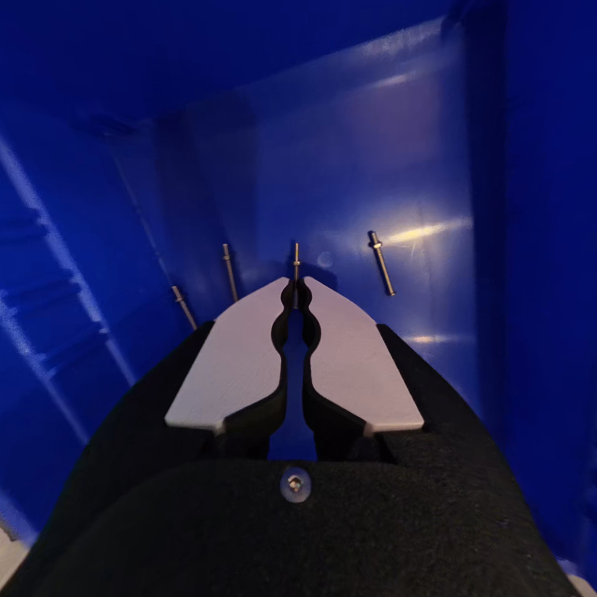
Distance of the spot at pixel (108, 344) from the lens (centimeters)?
approximately 11.6 centimeters

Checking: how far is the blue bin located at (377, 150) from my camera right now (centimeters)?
approximately 12.7 centimeters

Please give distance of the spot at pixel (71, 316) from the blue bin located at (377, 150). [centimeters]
approximately 14.9 centimeters

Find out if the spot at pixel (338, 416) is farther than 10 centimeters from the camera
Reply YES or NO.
NO

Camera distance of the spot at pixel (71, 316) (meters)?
approximately 0.104 meters

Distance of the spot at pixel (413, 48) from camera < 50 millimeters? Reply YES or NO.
NO

